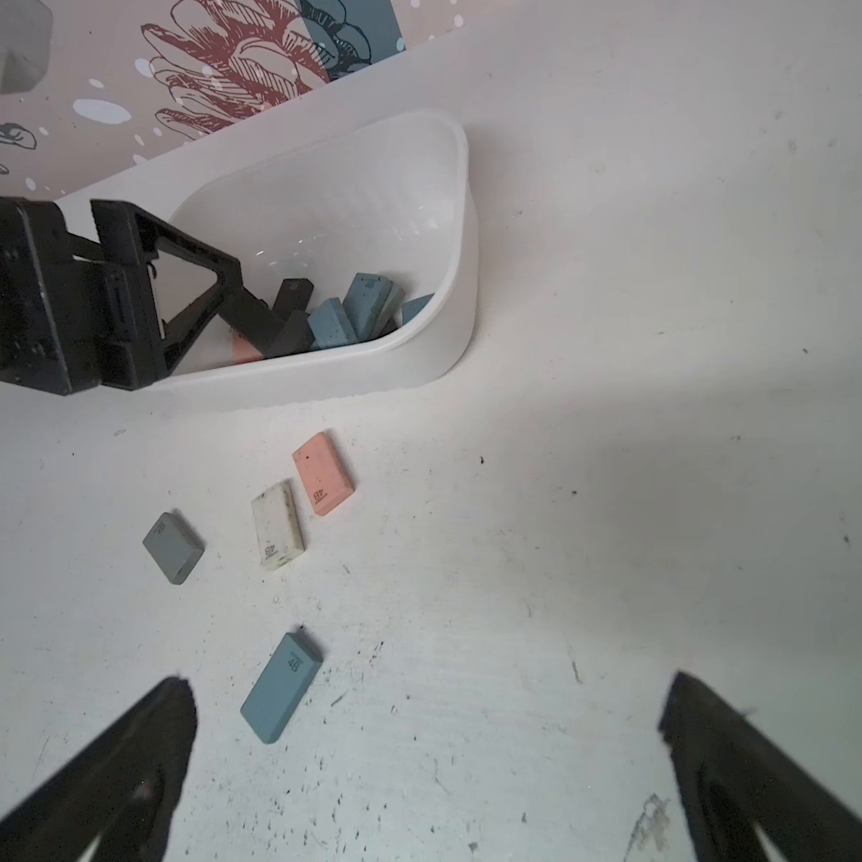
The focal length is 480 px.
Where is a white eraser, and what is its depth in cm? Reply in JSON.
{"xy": [272, 507], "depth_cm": 30.2}
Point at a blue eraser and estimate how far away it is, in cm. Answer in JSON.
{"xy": [272, 702], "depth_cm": 25.4}
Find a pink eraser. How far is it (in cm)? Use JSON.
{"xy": [330, 489], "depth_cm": 29.0}
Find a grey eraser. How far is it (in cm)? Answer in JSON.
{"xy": [172, 543], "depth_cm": 32.3}
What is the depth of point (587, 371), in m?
0.264
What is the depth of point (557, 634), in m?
0.223
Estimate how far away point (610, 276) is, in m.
0.280
